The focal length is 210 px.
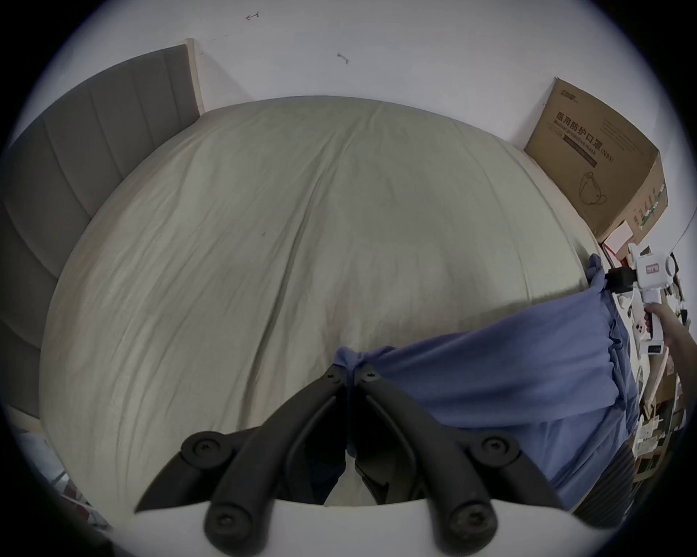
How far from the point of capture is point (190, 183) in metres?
0.233

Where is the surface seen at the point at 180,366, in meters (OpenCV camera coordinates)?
(-0.131, 0.068, 0.117)

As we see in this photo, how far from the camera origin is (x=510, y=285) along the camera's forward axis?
183mm

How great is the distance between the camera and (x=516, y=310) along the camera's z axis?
0.548 feet

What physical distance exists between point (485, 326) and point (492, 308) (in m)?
0.024

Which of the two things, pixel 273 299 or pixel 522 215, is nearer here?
pixel 273 299

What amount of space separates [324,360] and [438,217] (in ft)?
0.659

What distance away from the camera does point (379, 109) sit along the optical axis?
1.598 ft

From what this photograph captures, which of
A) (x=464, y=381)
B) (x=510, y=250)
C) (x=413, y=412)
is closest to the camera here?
(x=413, y=412)

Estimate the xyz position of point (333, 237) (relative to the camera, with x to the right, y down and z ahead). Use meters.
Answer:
(-0.014, -0.040, 0.191)

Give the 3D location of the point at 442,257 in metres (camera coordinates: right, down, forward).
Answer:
(0.094, -0.022, 0.192)

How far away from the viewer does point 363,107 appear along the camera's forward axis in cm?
48.8

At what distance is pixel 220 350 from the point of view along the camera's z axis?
129mm

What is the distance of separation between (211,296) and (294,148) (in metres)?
0.269

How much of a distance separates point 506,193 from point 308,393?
1.438 ft

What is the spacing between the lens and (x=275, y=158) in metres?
0.268

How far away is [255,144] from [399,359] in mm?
398

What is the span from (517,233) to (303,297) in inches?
12.05

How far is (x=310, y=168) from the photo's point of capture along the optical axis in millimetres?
255

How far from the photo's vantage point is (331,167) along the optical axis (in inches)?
10.17

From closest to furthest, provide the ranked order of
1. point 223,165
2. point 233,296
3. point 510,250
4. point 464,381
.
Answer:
point 464,381 → point 233,296 → point 510,250 → point 223,165

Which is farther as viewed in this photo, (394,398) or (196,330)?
(196,330)

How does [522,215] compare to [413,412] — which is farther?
[522,215]
